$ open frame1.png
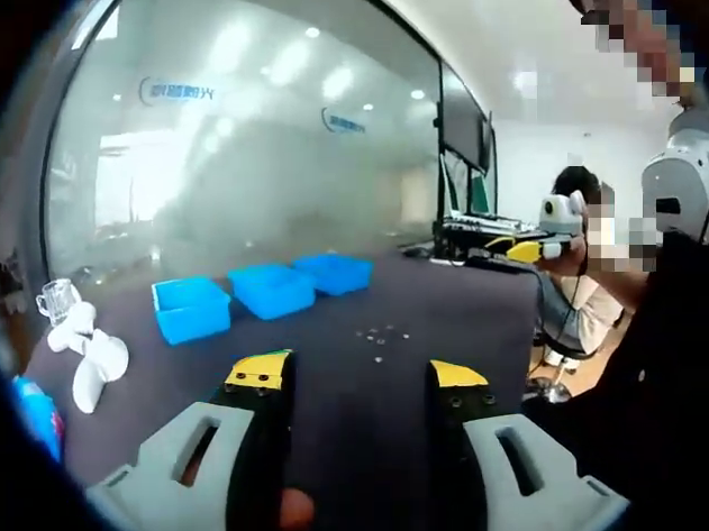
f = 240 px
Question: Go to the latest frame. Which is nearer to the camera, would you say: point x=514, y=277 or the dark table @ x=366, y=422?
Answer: the dark table @ x=366, y=422

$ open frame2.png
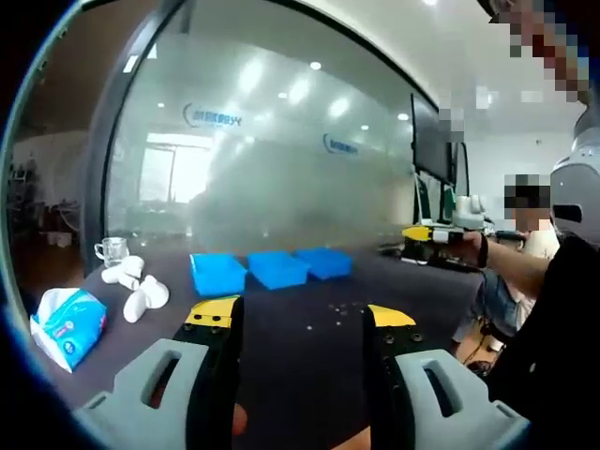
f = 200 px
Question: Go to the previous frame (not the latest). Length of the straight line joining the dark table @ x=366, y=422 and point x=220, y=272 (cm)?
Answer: 59.6 centimeters

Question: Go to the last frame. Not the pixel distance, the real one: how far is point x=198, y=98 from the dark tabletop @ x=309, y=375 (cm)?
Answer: 86.5 centimeters

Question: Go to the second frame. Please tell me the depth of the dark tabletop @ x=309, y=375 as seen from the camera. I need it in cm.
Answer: 18.4 centimeters

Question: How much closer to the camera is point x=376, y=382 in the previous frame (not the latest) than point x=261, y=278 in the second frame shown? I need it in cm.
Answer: 24.5 centimeters

